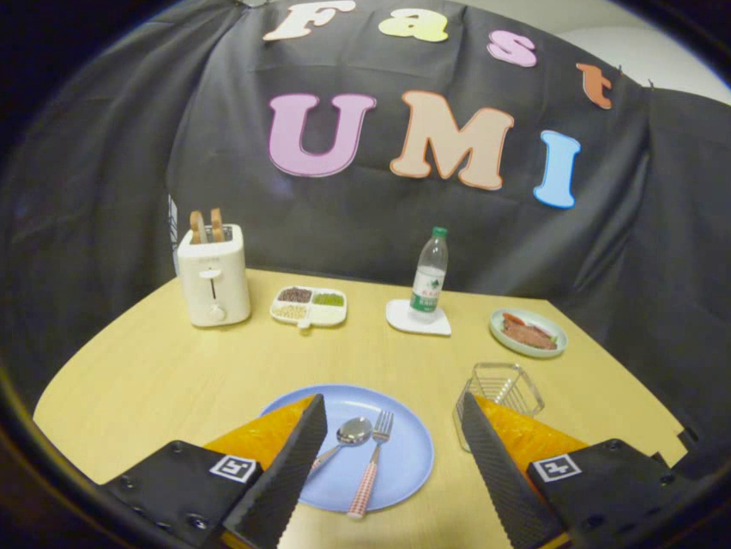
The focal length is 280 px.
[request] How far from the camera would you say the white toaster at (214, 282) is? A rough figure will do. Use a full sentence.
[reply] The image puts the white toaster at (214, 282) at a depth of 440mm.
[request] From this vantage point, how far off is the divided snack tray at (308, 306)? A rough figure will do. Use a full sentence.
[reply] The divided snack tray at (308, 306) sits 573mm from the camera.
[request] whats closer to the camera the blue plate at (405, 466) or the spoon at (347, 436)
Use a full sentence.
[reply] The nearer to the camera, of the blue plate at (405, 466) and the spoon at (347, 436), is the blue plate.
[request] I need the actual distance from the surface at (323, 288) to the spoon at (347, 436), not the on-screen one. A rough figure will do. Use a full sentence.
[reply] The distance of the surface at (323, 288) from the spoon at (347, 436) is about 439mm.
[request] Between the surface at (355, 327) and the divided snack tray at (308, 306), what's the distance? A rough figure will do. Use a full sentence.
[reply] The segment joining the surface at (355, 327) and the divided snack tray at (308, 306) has a length of 112mm.
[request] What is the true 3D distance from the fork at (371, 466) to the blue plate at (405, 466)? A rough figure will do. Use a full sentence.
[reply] The real-world distance between the fork at (371, 466) and the blue plate at (405, 466) is approximately 39mm.
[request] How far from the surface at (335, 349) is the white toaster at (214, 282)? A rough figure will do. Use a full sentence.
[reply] In the real scene, the white toaster at (214, 282) and the surface at (335, 349) are separated by 251mm, point to point.
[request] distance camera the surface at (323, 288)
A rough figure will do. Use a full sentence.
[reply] From where the picture was taken, the surface at (323, 288) is about 669mm away.
